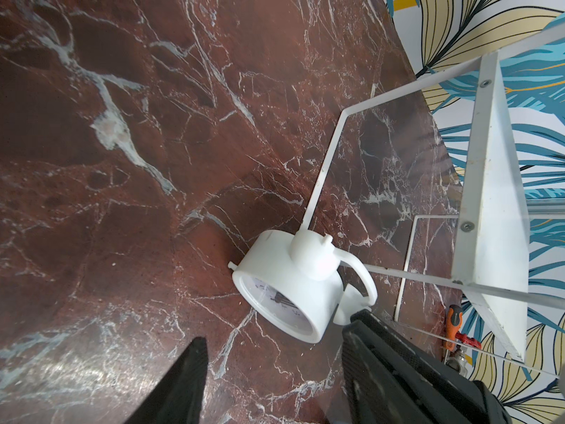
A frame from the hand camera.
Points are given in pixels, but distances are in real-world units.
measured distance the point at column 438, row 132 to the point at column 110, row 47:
674 mm
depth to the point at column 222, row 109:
217 mm
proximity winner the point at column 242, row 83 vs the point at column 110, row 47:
the point at column 110, row 47
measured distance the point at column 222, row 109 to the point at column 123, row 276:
153 mm
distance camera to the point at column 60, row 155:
144 mm
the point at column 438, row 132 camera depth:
600 mm
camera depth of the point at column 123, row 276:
165 mm
